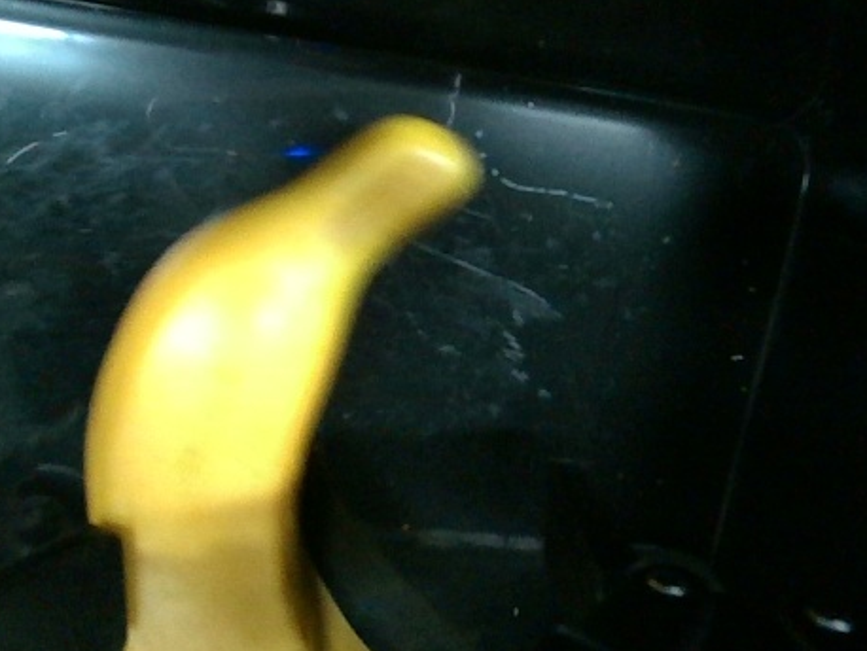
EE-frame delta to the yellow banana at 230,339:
15 millimeters to the left / 45 millimeters up / 34 millimeters back
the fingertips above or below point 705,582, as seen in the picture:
above
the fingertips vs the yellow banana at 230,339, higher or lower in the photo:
lower
